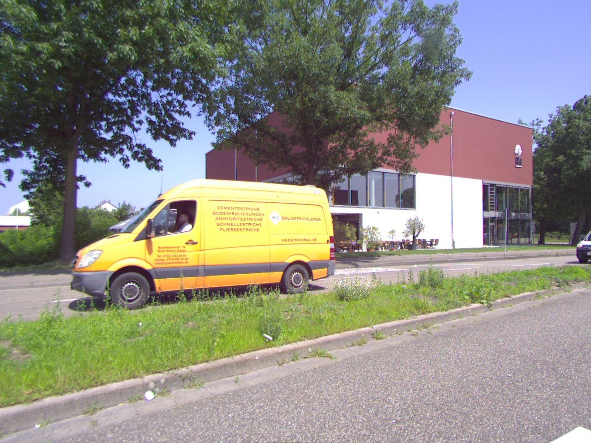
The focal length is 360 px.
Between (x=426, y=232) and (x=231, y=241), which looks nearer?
(x=231, y=241)

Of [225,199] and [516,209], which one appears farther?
[516,209]

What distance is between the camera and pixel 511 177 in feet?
147

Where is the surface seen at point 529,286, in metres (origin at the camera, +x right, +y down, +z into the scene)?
(5.16, 1.38, 8.14)

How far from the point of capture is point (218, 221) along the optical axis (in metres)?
9.54

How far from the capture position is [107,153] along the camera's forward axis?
1558cm

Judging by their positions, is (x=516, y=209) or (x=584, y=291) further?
(x=516, y=209)

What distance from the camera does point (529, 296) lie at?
7676 millimetres

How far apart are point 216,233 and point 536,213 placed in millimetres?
57466

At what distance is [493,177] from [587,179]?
853cm

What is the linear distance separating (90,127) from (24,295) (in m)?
8.88

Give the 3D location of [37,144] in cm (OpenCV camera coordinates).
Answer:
(-1129, -322, 1570)

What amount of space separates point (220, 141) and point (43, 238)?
14.9m

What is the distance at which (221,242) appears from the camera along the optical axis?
775 centimetres

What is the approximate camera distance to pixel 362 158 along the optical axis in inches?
864

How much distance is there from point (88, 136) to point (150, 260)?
1238 cm

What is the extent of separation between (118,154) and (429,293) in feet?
45.5

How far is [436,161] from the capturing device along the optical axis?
37.8 meters

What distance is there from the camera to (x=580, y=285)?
30.2ft

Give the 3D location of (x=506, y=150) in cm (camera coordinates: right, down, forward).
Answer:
(2537, -820, 4432)

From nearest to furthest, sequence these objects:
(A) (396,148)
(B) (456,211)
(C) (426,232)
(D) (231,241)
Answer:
1. (D) (231,241)
2. (A) (396,148)
3. (C) (426,232)
4. (B) (456,211)

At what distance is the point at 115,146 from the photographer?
15472mm

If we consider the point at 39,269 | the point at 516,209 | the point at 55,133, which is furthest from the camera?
the point at 516,209
